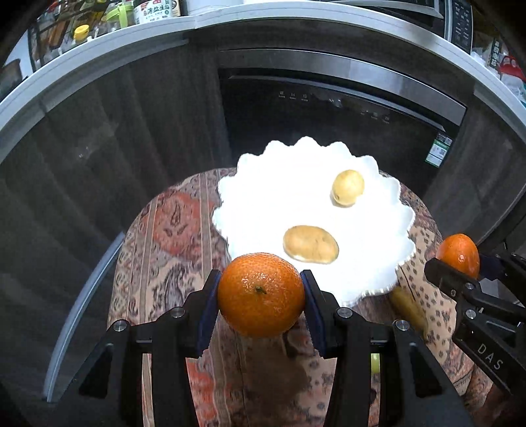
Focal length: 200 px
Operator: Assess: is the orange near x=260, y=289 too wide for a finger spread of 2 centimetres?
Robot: yes
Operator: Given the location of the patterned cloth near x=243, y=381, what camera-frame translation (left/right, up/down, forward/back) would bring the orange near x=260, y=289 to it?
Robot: 1.9 centimetres left, 15.6 centimetres down and 9.6 centimetres forward
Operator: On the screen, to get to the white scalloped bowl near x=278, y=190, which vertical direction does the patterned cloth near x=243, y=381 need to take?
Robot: up
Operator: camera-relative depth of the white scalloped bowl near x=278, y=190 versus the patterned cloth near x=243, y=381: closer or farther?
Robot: farther
